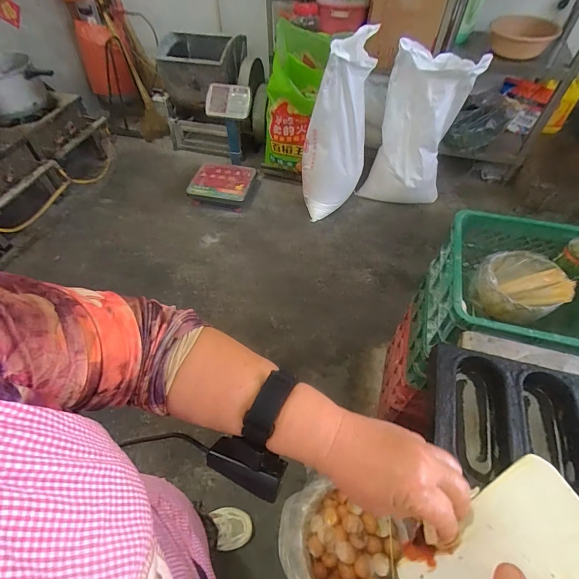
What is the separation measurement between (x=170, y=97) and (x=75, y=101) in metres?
0.50

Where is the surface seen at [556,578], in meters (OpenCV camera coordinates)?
(0.174, 0.189, 0.233)

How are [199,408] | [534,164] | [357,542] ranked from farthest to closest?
[534,164] → [357,542] → [199,408]

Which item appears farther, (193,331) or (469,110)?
(469,110)

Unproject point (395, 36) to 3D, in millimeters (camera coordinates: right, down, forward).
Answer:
(502, -1206, 1654)

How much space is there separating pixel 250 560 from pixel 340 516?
1.161 feet

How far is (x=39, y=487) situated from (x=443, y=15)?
2133 millimetres

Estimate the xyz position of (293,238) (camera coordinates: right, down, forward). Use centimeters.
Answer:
(1.5, -26.7, 180.1)

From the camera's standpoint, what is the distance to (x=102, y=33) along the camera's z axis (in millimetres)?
1987

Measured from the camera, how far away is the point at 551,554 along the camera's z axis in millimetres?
244

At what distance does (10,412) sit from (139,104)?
256.5 centimetres

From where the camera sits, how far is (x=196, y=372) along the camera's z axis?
0.951 ft

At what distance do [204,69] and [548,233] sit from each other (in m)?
1.69

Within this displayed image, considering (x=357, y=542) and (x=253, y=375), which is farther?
(x=357, y=542)

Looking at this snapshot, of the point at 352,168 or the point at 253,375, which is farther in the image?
the point at 352,168

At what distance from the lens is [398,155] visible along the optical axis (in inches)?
70.58

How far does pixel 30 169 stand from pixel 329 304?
5.065 ft

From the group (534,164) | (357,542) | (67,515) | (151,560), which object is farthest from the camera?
(534,164)

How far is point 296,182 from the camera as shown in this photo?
2.02m

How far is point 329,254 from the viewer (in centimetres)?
171.9

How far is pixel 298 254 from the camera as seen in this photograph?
5.687 feet

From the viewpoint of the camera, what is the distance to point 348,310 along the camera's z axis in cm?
150.3

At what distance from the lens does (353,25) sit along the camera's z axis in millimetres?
1813
